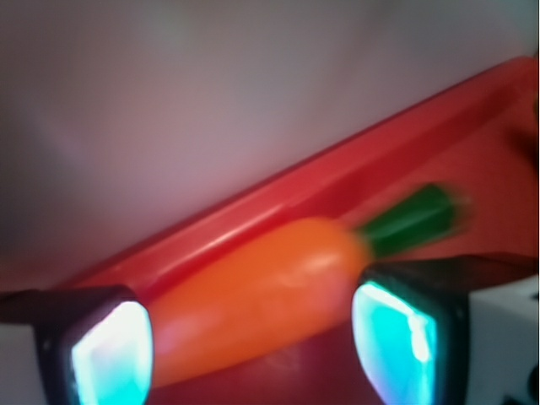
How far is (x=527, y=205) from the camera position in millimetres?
99
